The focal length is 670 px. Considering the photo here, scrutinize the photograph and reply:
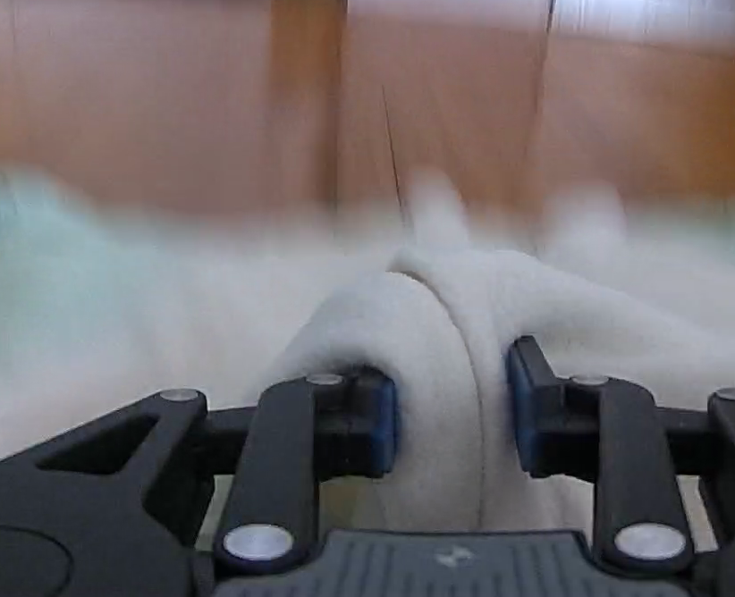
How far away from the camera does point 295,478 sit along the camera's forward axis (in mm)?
81

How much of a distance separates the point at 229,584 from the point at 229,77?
0.77 meters

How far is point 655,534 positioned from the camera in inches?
2.56

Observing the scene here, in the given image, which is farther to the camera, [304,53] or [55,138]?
[304,53]

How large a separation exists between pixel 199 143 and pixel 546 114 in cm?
42.9

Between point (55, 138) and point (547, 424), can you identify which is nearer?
point (547, 424)

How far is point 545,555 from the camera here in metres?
0.07

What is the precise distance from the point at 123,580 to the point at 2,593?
1.4 centimetres

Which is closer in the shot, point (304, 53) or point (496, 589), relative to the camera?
point (496, 589)

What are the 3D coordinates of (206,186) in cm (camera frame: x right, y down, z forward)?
(-14.8, -9.9, 59.1)

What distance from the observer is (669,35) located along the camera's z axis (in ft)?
3.81

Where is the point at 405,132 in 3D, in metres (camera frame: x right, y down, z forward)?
(0.040, -0.180, 0.707)

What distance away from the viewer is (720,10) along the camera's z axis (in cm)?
133.0

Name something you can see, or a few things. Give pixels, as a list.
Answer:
- cream fleece garment [435,340]

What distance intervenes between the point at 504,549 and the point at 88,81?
775 mm

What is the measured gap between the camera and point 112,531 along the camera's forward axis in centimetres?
6.9

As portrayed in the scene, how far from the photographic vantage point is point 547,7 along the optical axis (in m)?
1.14

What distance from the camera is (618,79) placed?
0.93 meters
